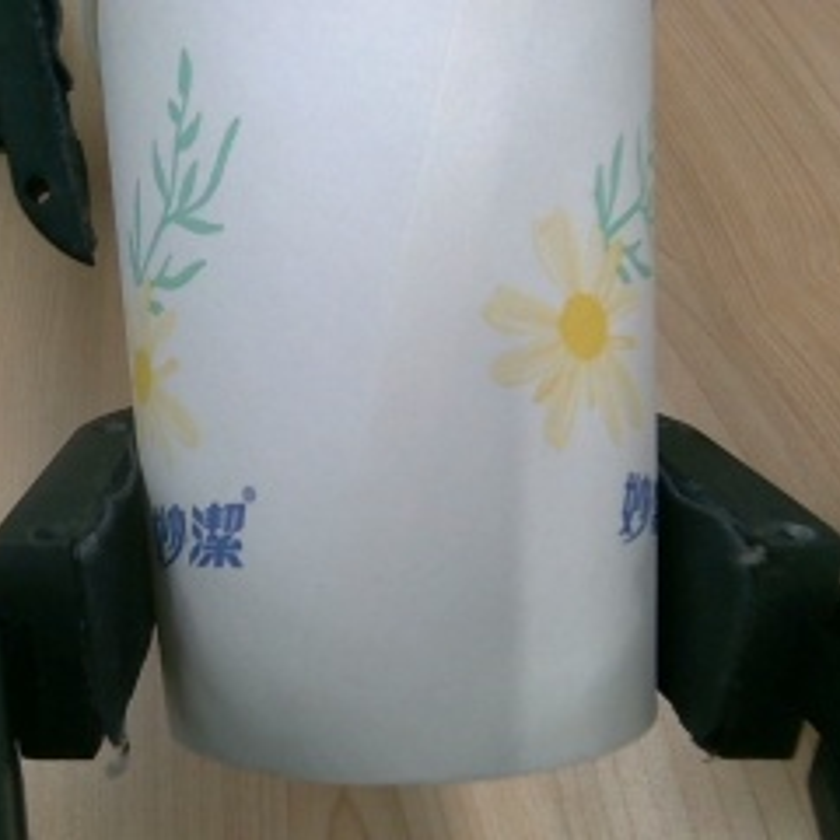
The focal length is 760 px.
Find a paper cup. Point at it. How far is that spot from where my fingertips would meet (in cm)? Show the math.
Where the fingertips would meet: pixel (377, 463), depth ≈ 11.2 cm
Paper cup: pixel (383, 155), depth ≈ 6.4 cm
Ahead = object depth − fingertip depth = 6.4 − 11.2 = -4.8 cm
Right of the fingertips ≈ -0.3 cm
Down from the fingertips ≈ -2.9 cm
Straight-line distance = √(ahead² + right² + down²) = √((-4.8)² + (-0.3)² + (-2.9)²) = 5.6 cm
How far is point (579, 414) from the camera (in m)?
0.07
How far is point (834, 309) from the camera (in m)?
0.22
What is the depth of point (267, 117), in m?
0.07
